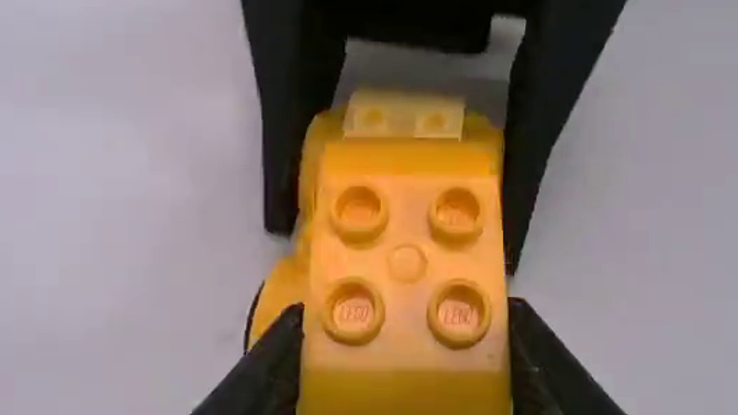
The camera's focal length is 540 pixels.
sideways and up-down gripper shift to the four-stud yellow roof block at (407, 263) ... 0 mm to the right, 13 mm up.
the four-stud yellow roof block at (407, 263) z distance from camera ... 91 mm.
